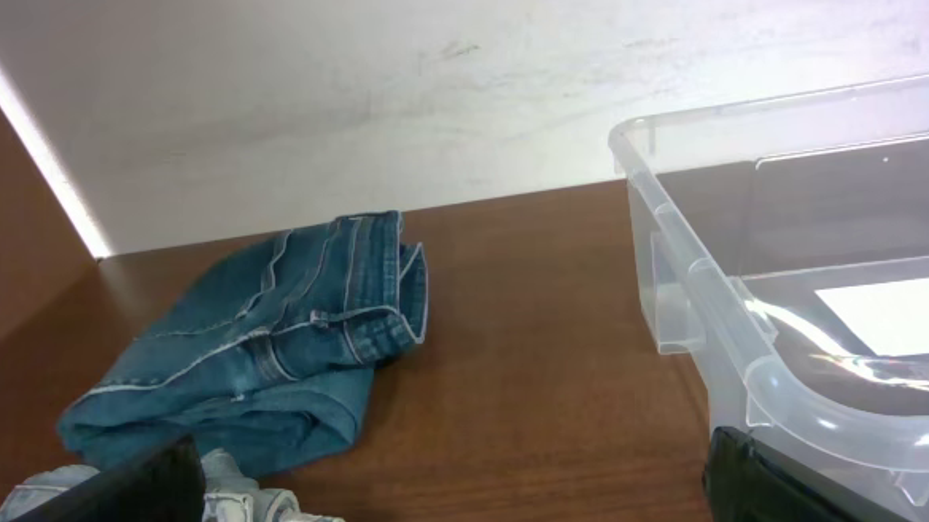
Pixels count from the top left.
Q1. Give me the fingertip distance to the container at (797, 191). Reply in plain English.
A1. The container is located 36.0 cm from the end effector's fingertips.

